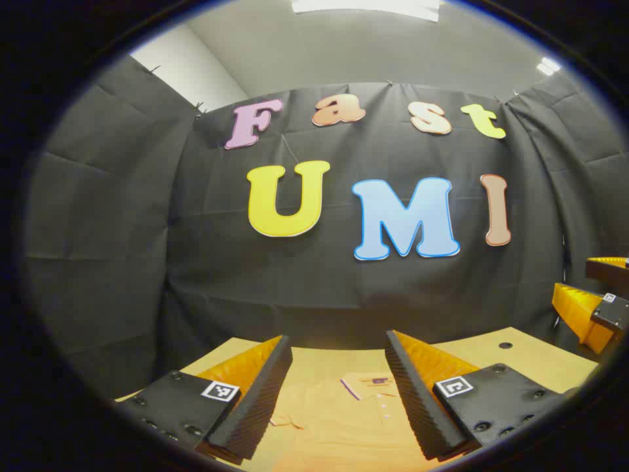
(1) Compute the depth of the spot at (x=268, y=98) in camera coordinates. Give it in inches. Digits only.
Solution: 33
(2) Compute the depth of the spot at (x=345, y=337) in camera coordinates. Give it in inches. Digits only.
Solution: 26
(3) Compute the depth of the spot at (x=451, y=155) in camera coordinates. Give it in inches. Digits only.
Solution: 24
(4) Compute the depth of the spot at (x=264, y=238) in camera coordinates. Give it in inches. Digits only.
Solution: 29
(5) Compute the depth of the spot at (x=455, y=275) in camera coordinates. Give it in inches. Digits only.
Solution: 22
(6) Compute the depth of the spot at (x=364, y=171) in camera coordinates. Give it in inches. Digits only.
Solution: 28
